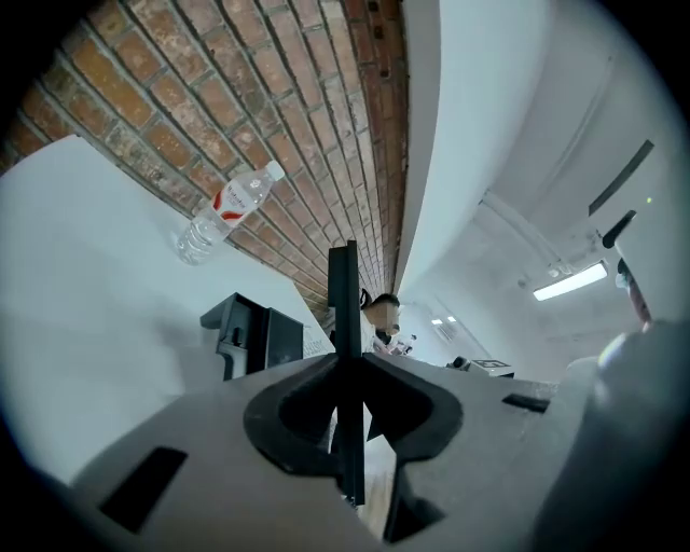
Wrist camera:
Comparing the point at (394, 318) and the point at (422, 375), the smaller distance from the camera belongs to the point at (422, 375).
The depth of the point at (290, 356) is 19 centimeters.
Relative to the camera, the point at (421, 373) sits at a depth of 7 centimeters.
Relative to the camera, the point at (316, 327) sits at a depth of 59 centimeters.
Straight-line distance, the point at (421, 373) to the point at (316, 327): 56 centimeters.
The vector from the point at (313, 277) to the point at (290, 356) has a length of 66 centimeters.
The vector from the point at (394, 318) to the point at (449, 221) has a length of 95 centimeters.
In this image, the depth of the point at (449, 221) is roughly 123 centimeters.
